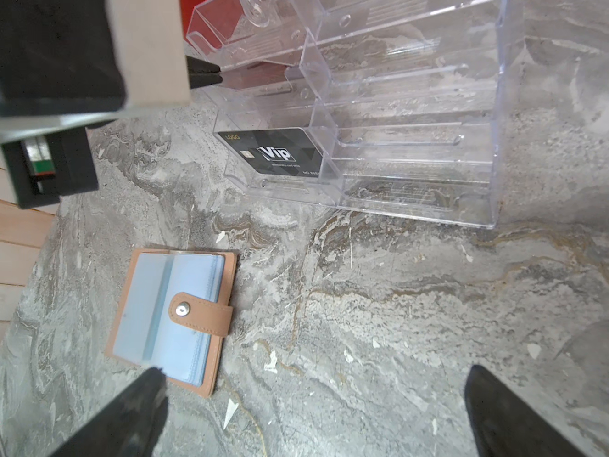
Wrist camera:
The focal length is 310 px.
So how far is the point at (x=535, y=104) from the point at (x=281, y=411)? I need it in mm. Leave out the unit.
235

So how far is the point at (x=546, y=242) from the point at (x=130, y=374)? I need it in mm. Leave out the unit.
362

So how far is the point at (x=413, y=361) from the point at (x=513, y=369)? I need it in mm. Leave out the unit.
47

